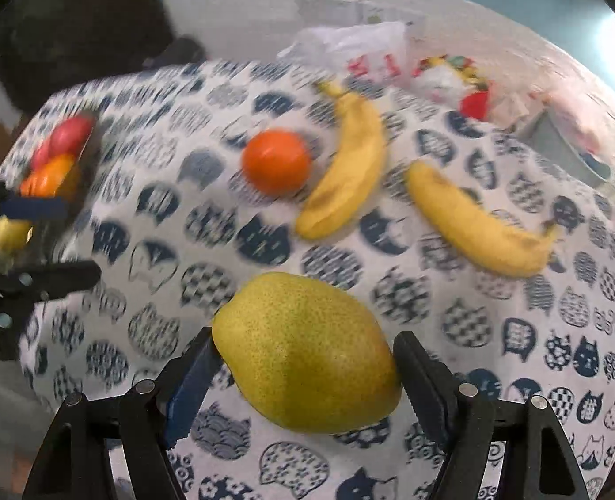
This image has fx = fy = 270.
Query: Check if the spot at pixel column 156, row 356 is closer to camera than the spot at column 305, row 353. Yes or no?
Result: No
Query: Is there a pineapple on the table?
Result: No, there isn't.
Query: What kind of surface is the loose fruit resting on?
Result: It is resting on a table covered with a white cloth printed with dark cat faces and other patterned shapes.
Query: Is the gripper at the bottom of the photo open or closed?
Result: The gripper is open, with its two fingers spread apart.
